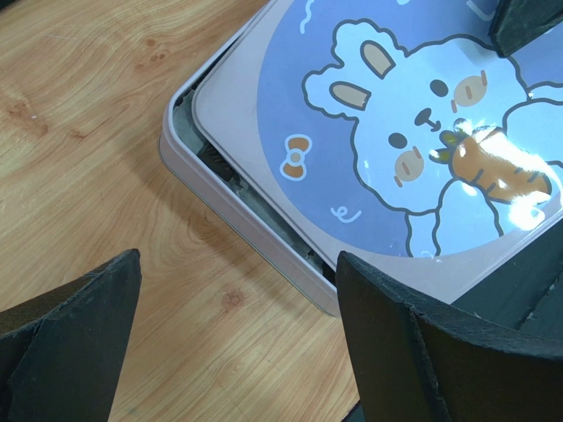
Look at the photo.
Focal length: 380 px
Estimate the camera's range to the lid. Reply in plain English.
Seen from the camera, the lid lies at a depth of 18.8 cm.
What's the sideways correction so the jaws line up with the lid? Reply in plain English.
Laterally, the lid lies away from the gripper tips by 9.0 cm to the right.
